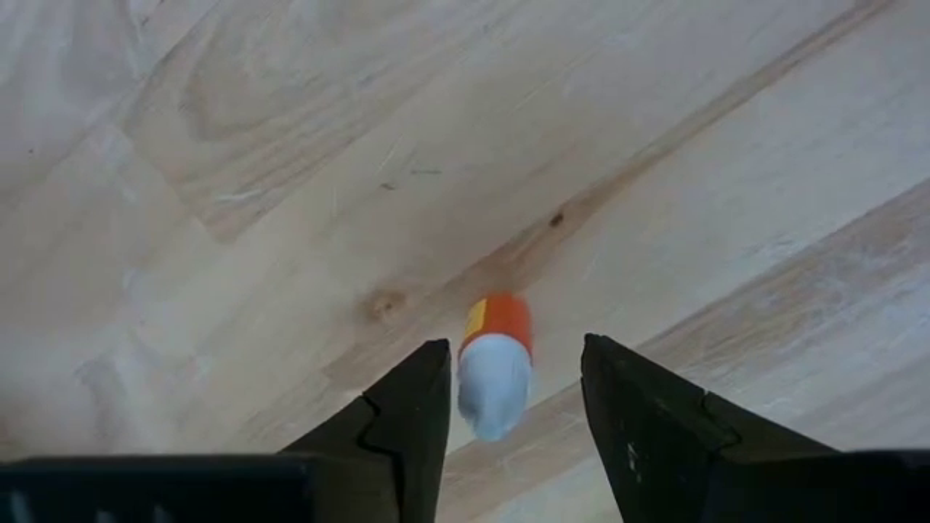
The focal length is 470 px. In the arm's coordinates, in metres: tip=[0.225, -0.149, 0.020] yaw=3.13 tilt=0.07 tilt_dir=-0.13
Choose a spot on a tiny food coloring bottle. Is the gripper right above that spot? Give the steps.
Tiny food coloring bottle: pixel (497, 327)
Spot straight below the gripper: (512, 348)
Offset right in the image ≈ -0.004 m
Offset up in the image ≈ 0.004 m
Image right, in the arm's axes = (cos(yaw), sin(yaw)) = (cos(3.13), sin(3.13)) = (-1.000, 0.012)
Image up, in the arm's axes = (-sin(yaw), cos(yaw)) = (-0.012, -1.000)
Move = offset right · image right + offset up · image up = -0.004 · (-1.000, 0.012) + 0.004 · (-0.012, -1.000) = (0.004, -0.004) m
New position = tip + move = (0.225, -0.149) + (0.004, -0.004) = (0.229, -0.153) m
Length of the move = √(0.004² + (-0.004)²) = 0.006 m
Lined up (within 0.02 m)? 0.006 < 0.02, so yes
